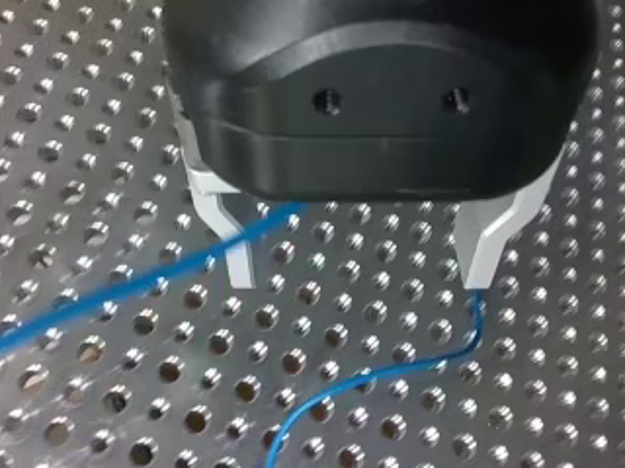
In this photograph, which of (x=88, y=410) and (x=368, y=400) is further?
(x=368, y=400)

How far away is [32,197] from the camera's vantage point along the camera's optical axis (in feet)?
0.74

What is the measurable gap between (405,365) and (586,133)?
0.545 feet

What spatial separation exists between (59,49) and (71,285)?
0.353ft

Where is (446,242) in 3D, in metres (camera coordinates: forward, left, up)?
(0.260, -0.059, -0.004)

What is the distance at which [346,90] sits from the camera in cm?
7.7

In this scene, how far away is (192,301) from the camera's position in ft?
0.73

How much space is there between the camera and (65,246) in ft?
0.72

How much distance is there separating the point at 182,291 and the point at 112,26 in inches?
5.07

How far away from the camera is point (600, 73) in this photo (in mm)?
329

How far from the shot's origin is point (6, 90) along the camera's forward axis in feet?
0.80

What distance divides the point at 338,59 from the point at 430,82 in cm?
1.2

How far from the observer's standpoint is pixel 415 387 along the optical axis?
22.9 cm

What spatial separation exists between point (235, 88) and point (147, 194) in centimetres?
16.9

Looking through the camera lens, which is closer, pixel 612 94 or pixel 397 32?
pixel 397 32

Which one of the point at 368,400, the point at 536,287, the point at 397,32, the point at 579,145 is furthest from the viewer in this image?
the point at 579,145

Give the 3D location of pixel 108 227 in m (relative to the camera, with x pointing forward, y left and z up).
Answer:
(0.228, 0.078, 0.003)

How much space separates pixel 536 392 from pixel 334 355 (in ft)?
0.28

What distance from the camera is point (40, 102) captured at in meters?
0.24

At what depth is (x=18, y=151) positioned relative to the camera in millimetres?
233

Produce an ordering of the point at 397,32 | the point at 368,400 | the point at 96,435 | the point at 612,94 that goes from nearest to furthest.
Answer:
1. the point at 397,32
2. the point at 96,435
3. the point at 368,400
4. the point at 612,94

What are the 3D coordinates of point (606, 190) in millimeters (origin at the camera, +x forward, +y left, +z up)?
(294, -145, 22)
